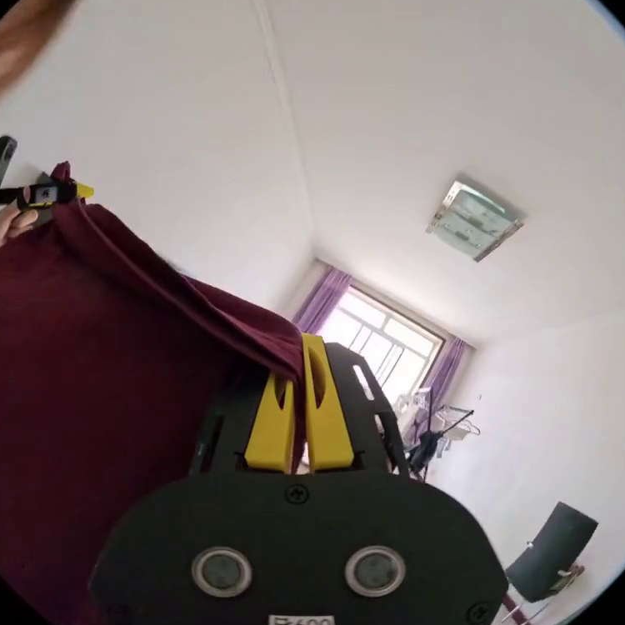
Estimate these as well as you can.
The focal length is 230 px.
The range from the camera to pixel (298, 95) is 181 cm.
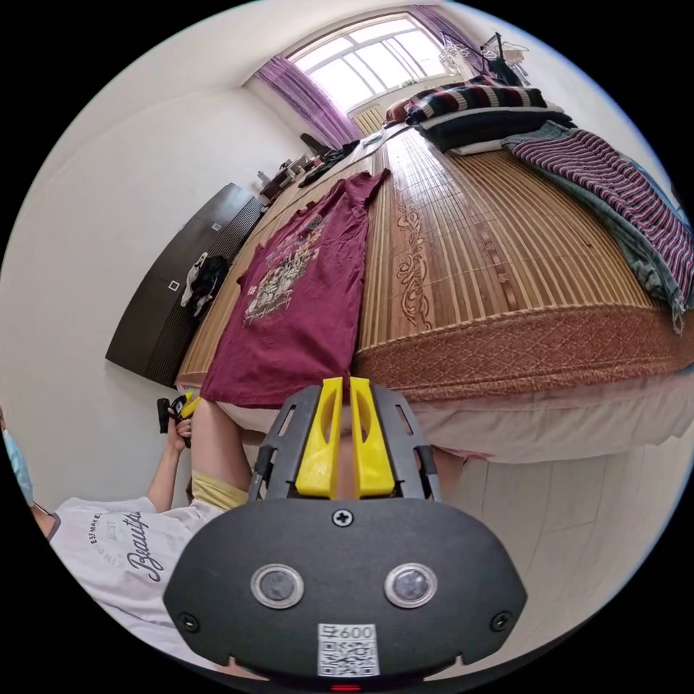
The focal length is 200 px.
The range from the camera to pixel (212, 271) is 136 cm.
